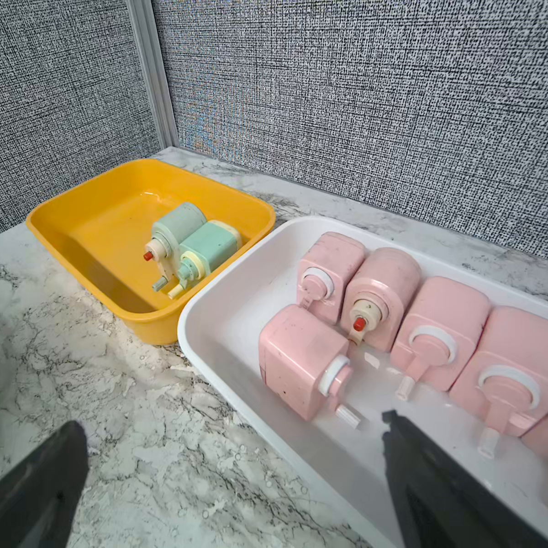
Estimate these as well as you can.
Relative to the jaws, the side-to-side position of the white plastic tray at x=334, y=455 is 9 cm to the right.
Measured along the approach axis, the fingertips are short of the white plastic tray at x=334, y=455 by 11 cm.
